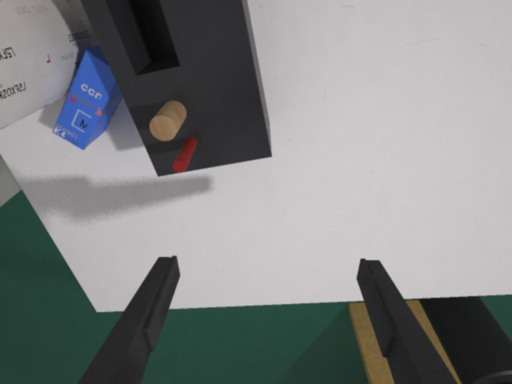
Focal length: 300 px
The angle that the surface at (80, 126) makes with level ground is 0°.
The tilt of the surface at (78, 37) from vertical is 0°.
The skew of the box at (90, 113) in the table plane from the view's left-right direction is 53°.
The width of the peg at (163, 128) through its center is 1.3 centimetres.
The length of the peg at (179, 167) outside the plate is 3.0 centimetres.
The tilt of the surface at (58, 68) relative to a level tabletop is 90°.
